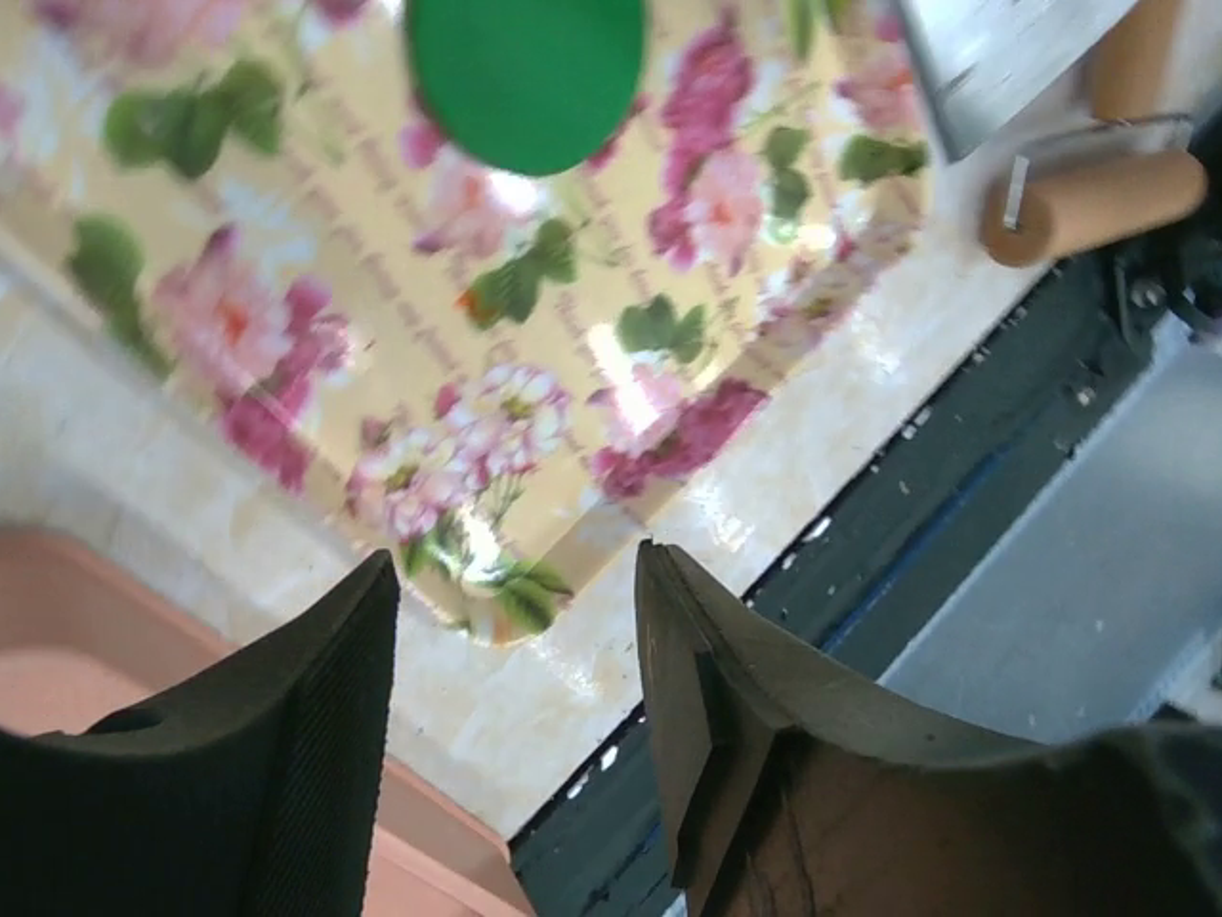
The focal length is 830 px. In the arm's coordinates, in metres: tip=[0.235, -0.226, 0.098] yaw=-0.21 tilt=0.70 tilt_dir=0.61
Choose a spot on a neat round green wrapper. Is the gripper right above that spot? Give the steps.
Neat round green wrapper: pixel (529, 65)
Spot straight below the gripper: (371, 430)
Gap right in the image ≈ 0.041 m
Gap up in the image ≈ 0.087 m
Image right, in the arm's axes = (cos(yaw), sin(yaw)) = (cos(-0.21), sin(-0.21)) = (0.978, -0.208)
Image up, in the arm's axes = (-sin(yaw), cos(yaw)) = (0.208, 0.978)
Move = gap right × image right + gap up × image up = 0.041 × (0.978, -0.208) + 0.087 × (0.208, 0.978) = (0.058, 0.077) m
New position = tip + move = (0.235, -0.226) + (0.058, 0.077) = (0.293, -0.149) m
Distance to move = √(0.058² + 0.077²) = 0.096 m
Lined up (within 0.02 m)? 0.096 ≥ 0.02, so no
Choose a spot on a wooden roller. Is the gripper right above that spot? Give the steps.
Wooden roller: pixel (1091, 205)
Spot straight below the gripper: (371, 430)
Gap right in the image ≈ 0.276 m
Gap up in the image ≈ 0.050 m
Image right, in the arm's axes = (cos(yaw), sin(yaw)) = (cos(-0.21), sin(-0.21)) = (0.978, -0.208)
Image up, in the arm's axes = (-sin(yaw), cos(yaw)) = (0.208, 0.978)
Move = gap right × image right + gap up × image up = 0.276 × (0.978, -0.208) + 0.050 × (0.208, 0.978) = (0.280, -0.009) m
New position = tip + move = (0.235, -0.226) + (0.280, -0.009) = (0.515, -0.235) m
Distance to move = √(0.280² + (-0.009)²) = 0.280 m
Lined up (within 0.02 m)? 0.280 ≥ 0.02, so no
